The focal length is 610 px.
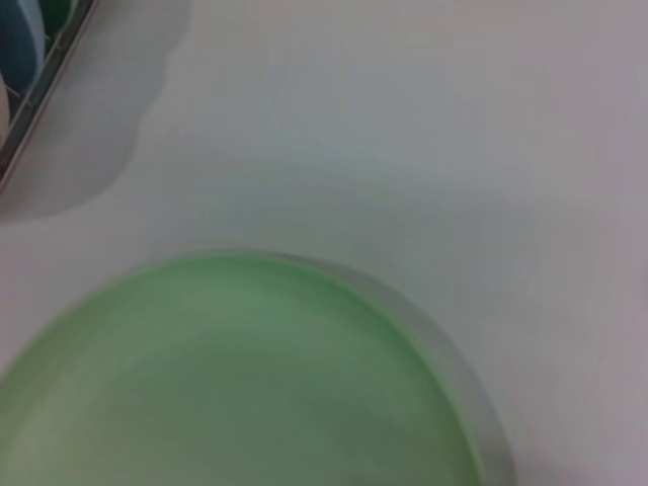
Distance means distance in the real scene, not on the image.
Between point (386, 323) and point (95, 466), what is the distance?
4.95 inches

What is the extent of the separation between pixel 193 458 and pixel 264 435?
0.029 metres

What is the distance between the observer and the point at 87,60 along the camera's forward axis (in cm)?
33.3

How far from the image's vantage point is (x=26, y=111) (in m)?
0.321

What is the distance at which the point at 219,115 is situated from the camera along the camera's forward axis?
0.295 meters

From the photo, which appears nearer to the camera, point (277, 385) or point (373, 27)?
point (277, 385)

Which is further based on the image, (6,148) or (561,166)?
(6,148)

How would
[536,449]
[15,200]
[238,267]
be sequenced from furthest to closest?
[15,200], [238,267], [536,449]

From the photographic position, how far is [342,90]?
283mm

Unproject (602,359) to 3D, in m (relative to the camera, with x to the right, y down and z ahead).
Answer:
(0.093, 0.039, 0.211)

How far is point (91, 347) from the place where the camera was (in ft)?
0.835

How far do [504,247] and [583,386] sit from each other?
0.186 feet

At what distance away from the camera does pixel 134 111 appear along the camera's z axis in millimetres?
310

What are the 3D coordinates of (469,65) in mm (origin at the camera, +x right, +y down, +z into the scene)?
(61, -79, 271)

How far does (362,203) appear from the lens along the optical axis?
25.7 cm

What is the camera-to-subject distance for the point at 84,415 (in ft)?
0.817

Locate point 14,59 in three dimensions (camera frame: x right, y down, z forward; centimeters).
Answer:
(-14.3, -8.4, 28.0)

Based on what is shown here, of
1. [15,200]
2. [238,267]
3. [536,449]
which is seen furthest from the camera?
[15,200]

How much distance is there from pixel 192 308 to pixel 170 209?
0.054m

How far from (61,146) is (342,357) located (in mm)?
188

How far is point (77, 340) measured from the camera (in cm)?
25.5

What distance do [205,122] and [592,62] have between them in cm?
17.4
